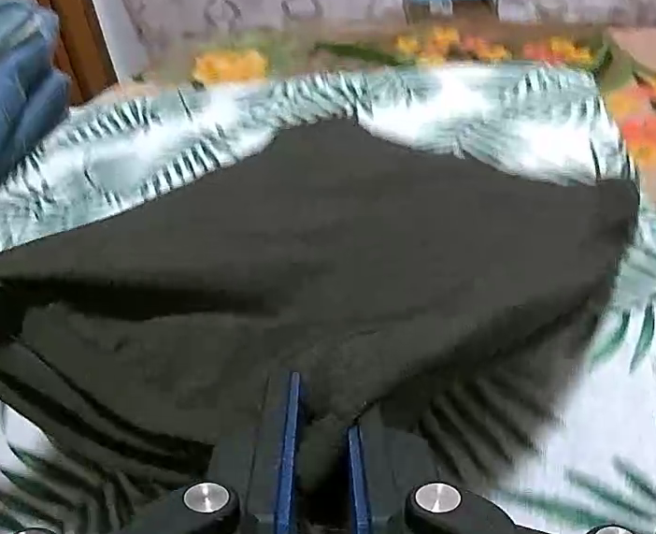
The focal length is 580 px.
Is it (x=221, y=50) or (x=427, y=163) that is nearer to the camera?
(x=427, y=163)

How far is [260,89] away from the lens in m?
0.55

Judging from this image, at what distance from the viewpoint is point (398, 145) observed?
1.159 ft

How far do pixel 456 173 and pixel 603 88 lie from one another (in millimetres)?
897

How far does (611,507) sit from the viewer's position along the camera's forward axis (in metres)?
0.18

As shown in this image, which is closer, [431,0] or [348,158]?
[348,158]

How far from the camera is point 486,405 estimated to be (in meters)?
0.23

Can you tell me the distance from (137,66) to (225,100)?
81.62 inches

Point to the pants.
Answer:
(324, 249)

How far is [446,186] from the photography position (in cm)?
31.0

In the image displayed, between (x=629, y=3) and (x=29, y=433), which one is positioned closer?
(x=29, y=433)

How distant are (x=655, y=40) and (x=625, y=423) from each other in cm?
138.5

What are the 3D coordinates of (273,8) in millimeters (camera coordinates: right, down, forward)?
(-208, -992, 2120)

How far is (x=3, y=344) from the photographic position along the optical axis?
17.5 cm

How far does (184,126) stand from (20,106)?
0.550 ft

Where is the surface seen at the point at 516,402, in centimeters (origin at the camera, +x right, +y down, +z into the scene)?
(7.7, 5.6, 22.9)

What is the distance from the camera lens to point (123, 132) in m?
0.53

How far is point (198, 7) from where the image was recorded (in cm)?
216.3
